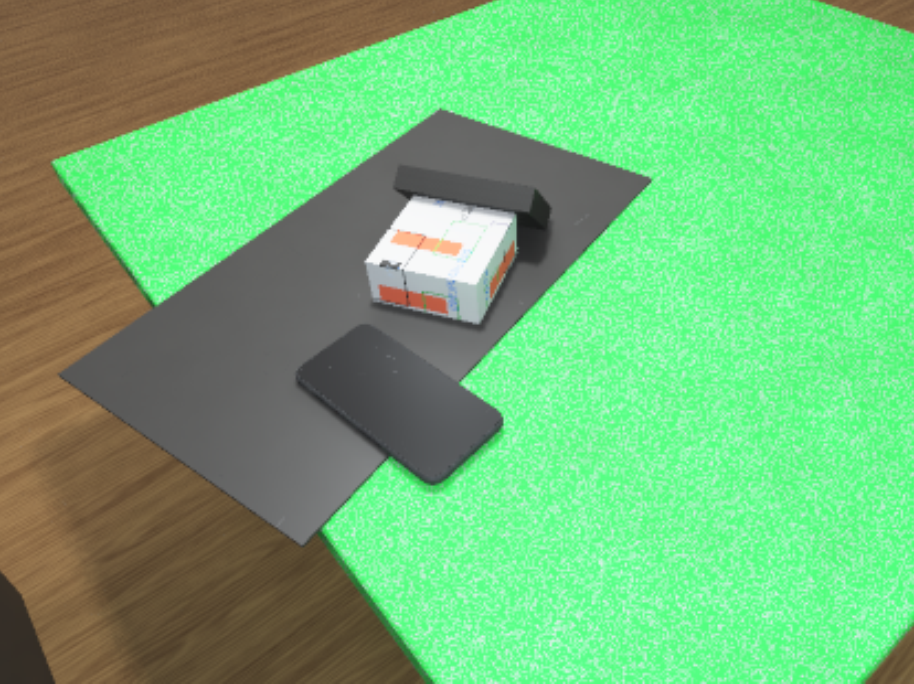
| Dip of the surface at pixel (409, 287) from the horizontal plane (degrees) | 90 |
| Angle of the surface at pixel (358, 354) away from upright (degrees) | 90 |
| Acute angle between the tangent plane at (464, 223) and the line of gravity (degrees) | 90 |
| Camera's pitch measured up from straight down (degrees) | 45 |
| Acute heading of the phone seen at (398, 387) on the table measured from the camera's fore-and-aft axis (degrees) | 41 |
